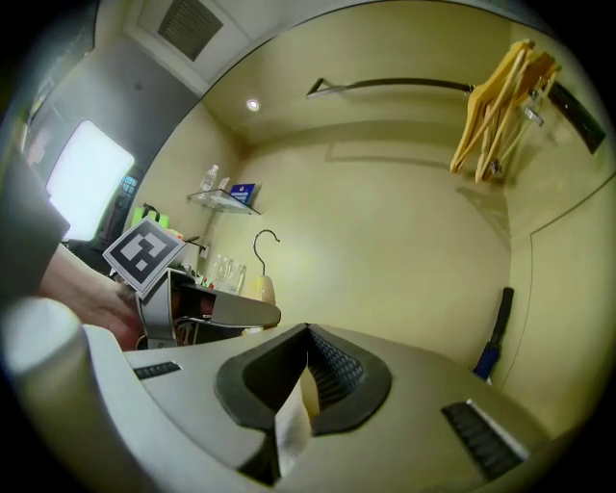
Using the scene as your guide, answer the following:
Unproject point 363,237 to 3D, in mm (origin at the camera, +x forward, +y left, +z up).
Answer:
(491, -189, 42)

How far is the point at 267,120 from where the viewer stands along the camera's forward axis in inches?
31.44

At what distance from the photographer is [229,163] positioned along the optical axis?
3.297 feet

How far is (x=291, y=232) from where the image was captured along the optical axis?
2.067 feet

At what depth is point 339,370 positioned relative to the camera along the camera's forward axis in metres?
0.070

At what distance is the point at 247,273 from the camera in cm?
68.1

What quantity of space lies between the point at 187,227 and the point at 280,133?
960mm

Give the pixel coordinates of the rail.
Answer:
[405, 82]

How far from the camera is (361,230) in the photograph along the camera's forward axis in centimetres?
50.0

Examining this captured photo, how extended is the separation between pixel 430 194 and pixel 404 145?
0.273 metres

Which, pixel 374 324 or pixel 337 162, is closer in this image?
pixel 374 324

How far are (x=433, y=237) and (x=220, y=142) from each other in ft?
4.742

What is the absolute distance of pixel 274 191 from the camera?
0.752 metres

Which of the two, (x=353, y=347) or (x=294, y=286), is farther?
(x=294, y=286)

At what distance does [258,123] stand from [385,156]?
91.8cm

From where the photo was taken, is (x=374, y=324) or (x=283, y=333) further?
(x=374, y=324)

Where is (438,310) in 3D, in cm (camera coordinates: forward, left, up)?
(33.1, -38.4, -18.2)

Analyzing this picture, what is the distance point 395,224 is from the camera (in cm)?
45.4
